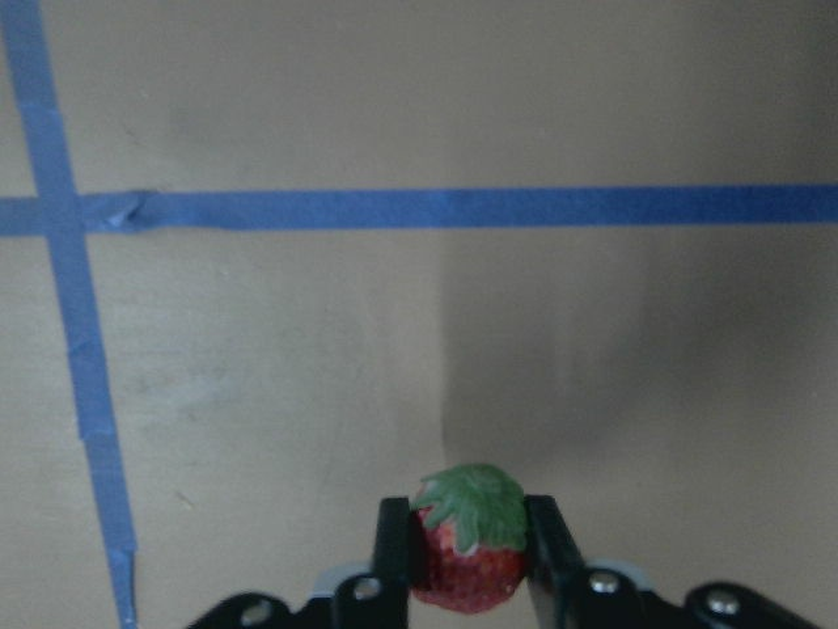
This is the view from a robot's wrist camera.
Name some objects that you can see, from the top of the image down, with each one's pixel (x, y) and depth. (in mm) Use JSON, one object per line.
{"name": "blue tape", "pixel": [32, 79], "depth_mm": 146}
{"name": "blue tape", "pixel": [138, 211], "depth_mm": 155}
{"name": "blue tape", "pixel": [18, 216], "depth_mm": 155}

